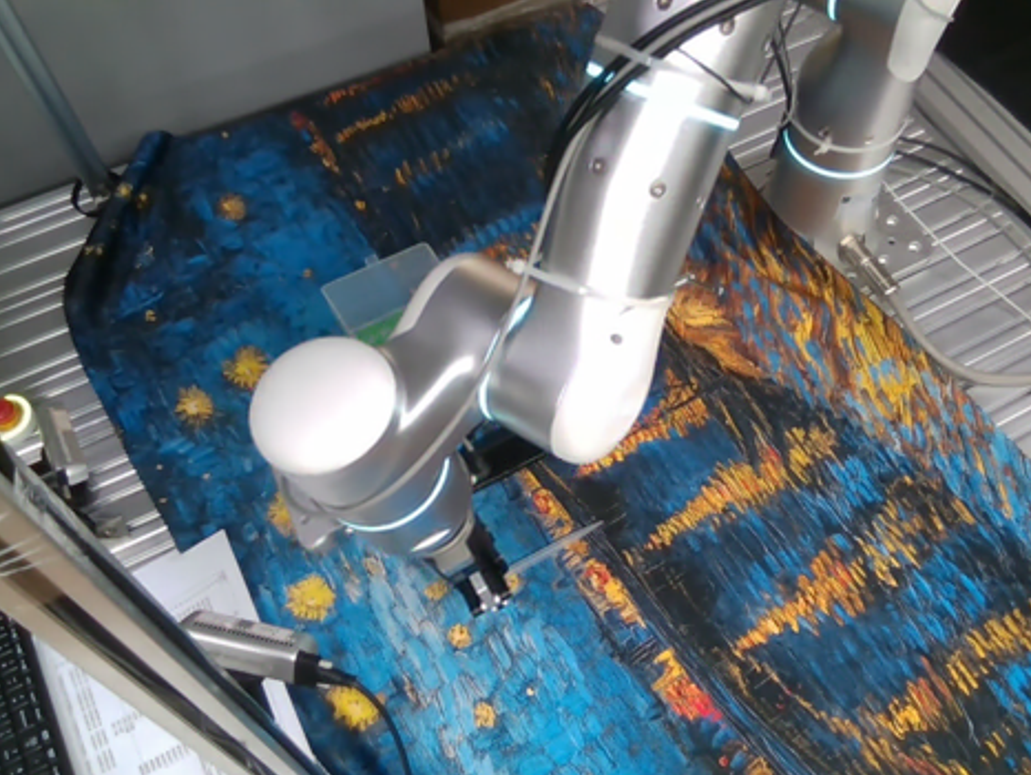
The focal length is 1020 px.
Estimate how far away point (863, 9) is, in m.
0.93
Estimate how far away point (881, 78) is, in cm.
99.0
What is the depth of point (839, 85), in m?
1.01
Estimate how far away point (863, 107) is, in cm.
102.3
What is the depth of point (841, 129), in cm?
105.3
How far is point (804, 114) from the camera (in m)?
1.07
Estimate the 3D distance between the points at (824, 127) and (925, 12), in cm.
17.7
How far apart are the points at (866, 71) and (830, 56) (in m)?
0.04
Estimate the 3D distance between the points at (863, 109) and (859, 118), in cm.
1.2
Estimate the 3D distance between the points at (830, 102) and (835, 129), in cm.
3.2
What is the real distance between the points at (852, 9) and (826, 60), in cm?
8.1
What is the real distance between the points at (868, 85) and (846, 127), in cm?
5.7
